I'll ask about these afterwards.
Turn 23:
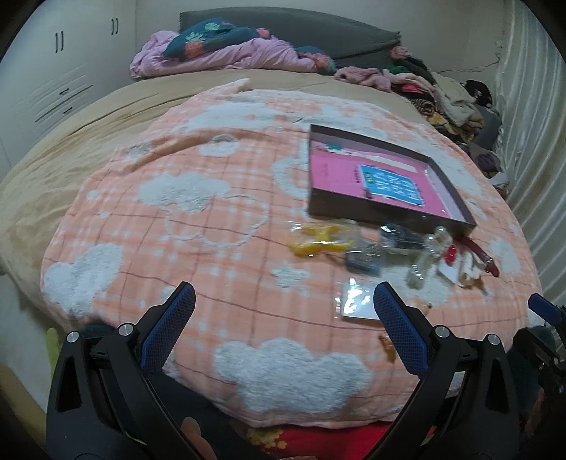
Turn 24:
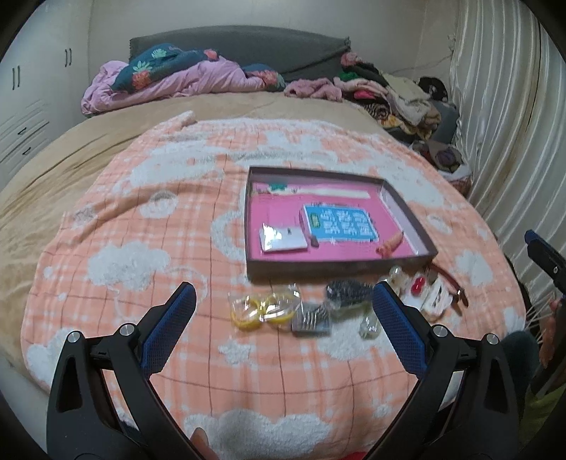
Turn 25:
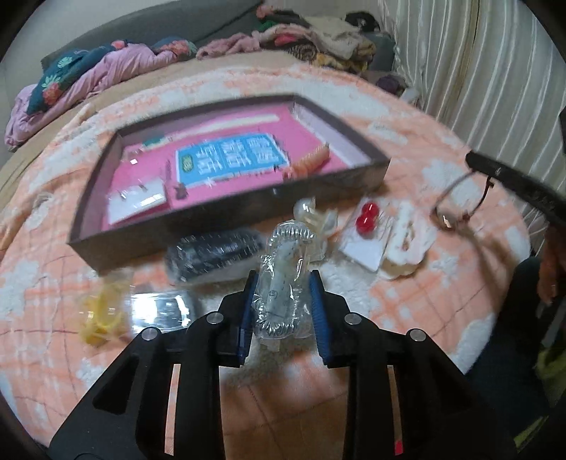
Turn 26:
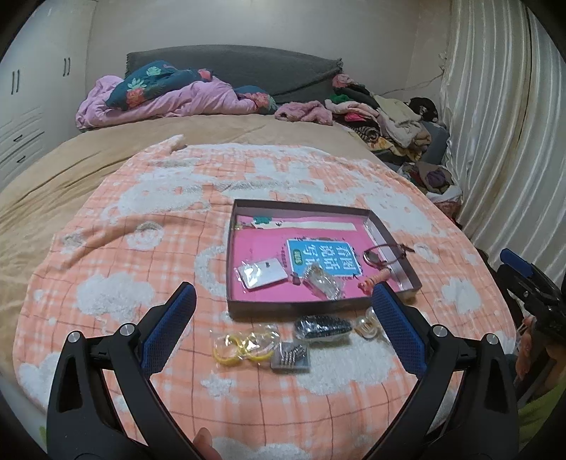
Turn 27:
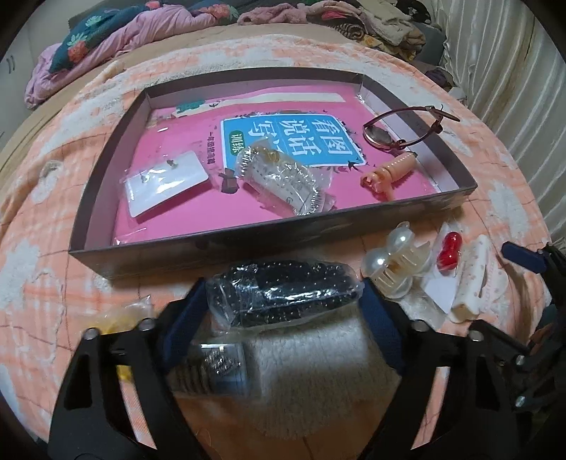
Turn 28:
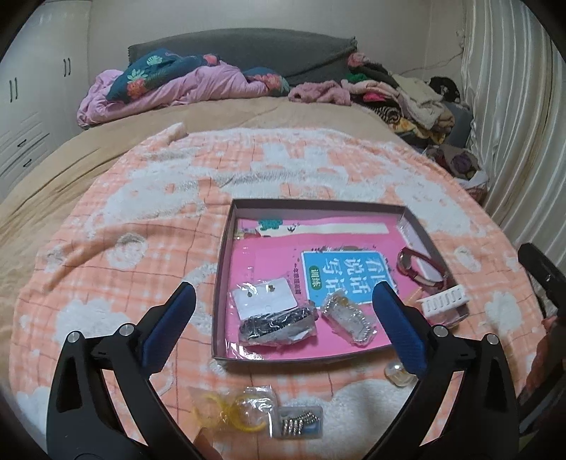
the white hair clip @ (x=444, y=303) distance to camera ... 197 mm
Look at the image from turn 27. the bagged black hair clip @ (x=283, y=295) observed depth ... 95 mm
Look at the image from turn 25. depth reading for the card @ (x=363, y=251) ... 170 mm
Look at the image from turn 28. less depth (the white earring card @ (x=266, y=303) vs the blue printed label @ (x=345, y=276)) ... the white earring card
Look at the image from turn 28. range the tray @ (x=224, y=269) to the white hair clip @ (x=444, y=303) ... 269 mm
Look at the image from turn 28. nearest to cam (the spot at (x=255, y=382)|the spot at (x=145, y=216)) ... the spot at (x=255, y=382)
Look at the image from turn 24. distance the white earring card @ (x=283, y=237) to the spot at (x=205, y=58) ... 1690 mm
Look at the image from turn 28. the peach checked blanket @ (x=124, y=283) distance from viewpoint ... 226 mm
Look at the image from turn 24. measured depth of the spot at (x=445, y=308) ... 229 mm
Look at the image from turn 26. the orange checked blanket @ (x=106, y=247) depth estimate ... 293 mm
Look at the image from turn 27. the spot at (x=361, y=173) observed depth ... 171 mm
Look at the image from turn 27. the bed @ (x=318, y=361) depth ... 103 mm
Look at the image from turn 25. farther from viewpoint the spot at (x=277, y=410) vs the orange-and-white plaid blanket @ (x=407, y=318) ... the orange-and-white plaid blanket @ (x=407, y=318)
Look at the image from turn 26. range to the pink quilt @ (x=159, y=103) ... 1084 mm
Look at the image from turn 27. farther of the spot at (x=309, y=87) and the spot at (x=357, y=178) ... the spot at (x=309, y=87)
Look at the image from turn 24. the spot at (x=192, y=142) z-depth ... 549 mm
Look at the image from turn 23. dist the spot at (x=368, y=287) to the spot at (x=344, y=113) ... 596 mm
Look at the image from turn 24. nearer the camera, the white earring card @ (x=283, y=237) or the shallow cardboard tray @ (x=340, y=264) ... the shallow cardboard tray
